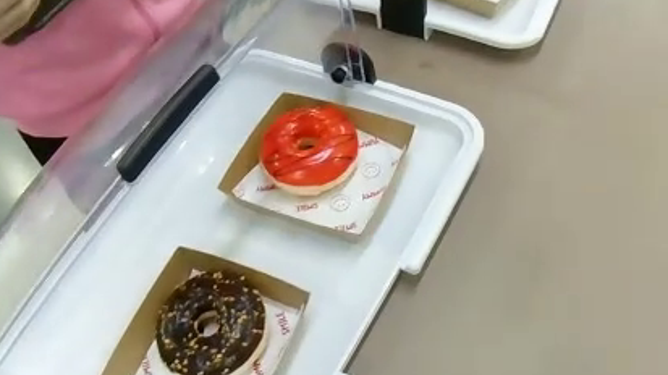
Reading the picture as a north-up map, is the chocolate donut at (212, 324) further north than the red-glazed donut at (309, 147)?
Answer:
no
Suppose a half-photo thumbnail must exclude the chocolate donut at (212, 324). Which half, right or left, should it show?
Answer:
right
